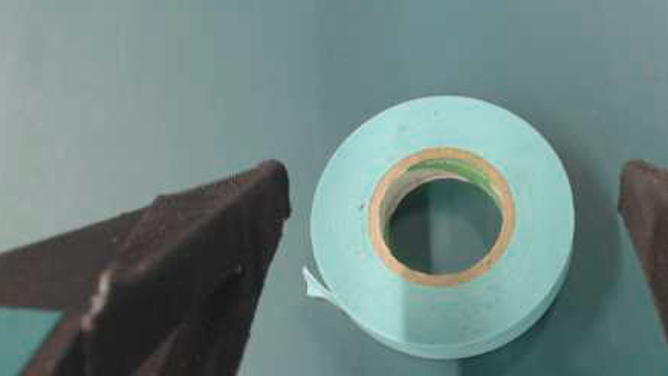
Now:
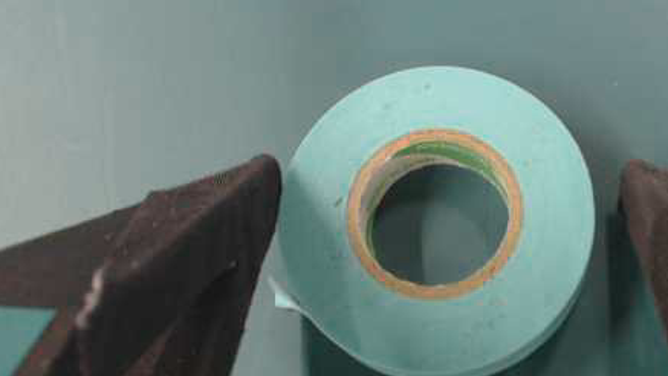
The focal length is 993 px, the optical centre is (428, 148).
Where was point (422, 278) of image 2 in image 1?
[431, 270]
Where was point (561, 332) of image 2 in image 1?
[547, 317]
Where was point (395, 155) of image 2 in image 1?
[408, 169]
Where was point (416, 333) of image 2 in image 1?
[426, 315]
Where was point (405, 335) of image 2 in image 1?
[417, 316]
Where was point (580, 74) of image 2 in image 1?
[563, 103]
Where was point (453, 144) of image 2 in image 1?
[457, 160]
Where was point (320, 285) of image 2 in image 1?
[346, 275]
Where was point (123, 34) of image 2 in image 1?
[176, 69]
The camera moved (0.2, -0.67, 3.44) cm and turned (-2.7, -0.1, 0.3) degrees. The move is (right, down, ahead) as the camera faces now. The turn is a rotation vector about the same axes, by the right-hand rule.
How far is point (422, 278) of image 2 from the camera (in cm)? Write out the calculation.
In image 1: (431, 270)
Lens distortion: small
Corrected for the turn = (431, 270) rotated by (2.7, 0.1, -0.3) degrees = (433, 223)
Parallax in y = 223 − 278 = -55 px
Pixels from centre = 223 − 148 = 75 px
Depth = (focal length × move down − pixels from centre × move ahead) / parallax = (993 × (-0.67) − 75 × 3.44) / (-55) = (-665.31 − 258) / (-55) = -923.31 / (-55) = 16.8 cm
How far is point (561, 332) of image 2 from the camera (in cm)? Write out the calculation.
In image 1: (547, 317)
Lens distortion: small
Corrected for the turn = (547, 317) rotated by (2.7, 0.1, -0.3) degrees = (549, 269)
Parallax in y = 269 − 332 = -63 px
Pixels from centre = 269 − 148 = 121 px
Depth = (focal length × move down − pixels from centre × move ahead) / parallax = (993 × (-0.67) − 121 × 3.44) / (-63) = (-665.31 − 416.24) / (-63) = -1081.55 / (-63) = 17.2 cm
